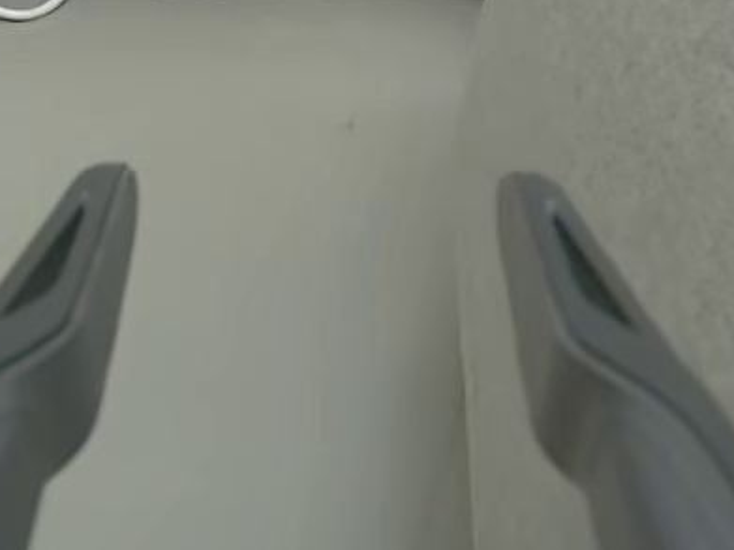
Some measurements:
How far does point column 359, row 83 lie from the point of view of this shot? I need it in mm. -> 620 millimetres
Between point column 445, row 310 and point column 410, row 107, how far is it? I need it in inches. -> 6.5 inches
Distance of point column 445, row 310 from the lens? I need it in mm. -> 511 millimetres
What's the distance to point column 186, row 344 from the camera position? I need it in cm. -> 48.2 centimetres
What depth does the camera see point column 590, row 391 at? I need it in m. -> 0.082 metres
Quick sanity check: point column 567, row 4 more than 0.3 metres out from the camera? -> Nope
